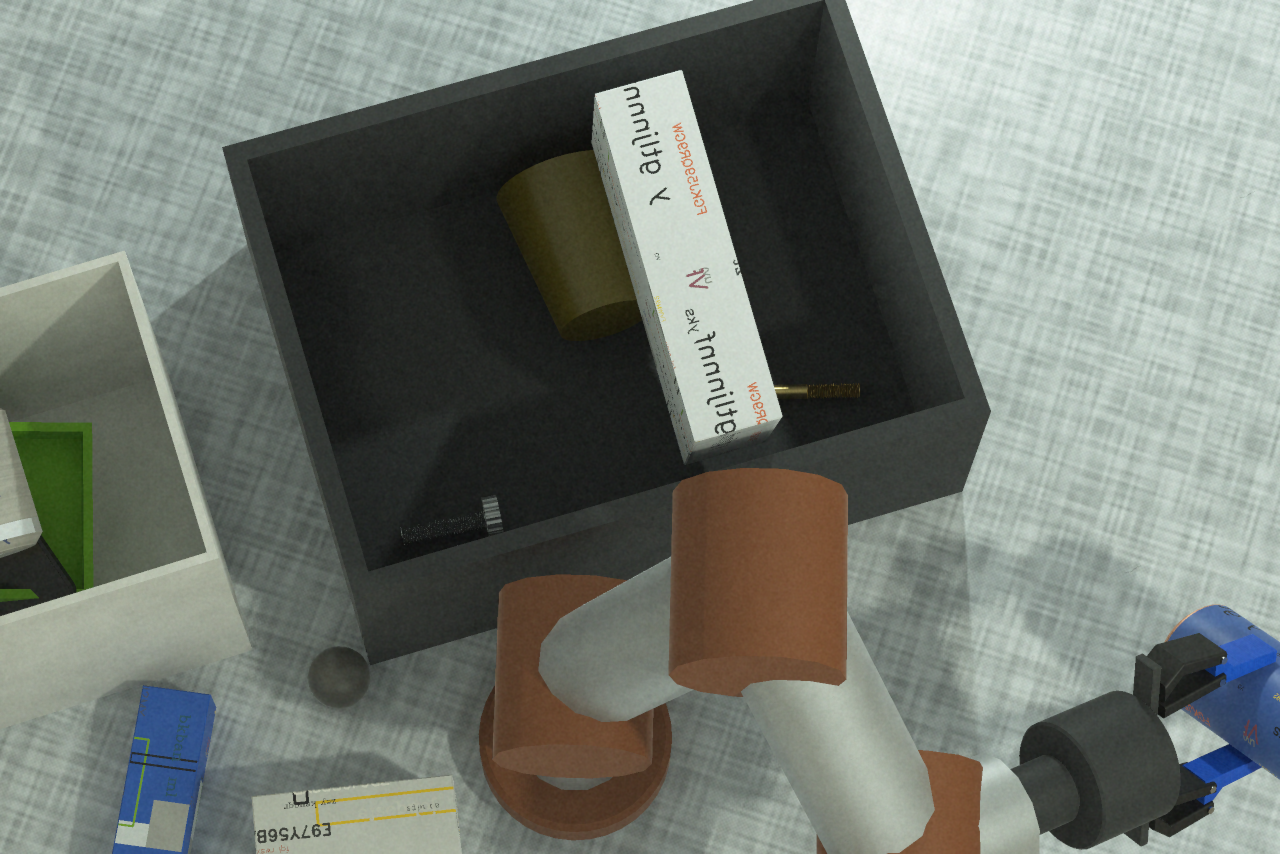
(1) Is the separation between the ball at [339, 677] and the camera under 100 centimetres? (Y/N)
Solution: N
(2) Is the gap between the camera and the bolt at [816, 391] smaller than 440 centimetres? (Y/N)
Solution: Y
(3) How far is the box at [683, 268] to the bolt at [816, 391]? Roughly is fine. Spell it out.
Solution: twenty-three centimetres
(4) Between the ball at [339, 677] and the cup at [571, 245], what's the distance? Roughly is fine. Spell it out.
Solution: thirty-one centimetres
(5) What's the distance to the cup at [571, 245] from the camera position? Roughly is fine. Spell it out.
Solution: two hundred twenty-five centimetres
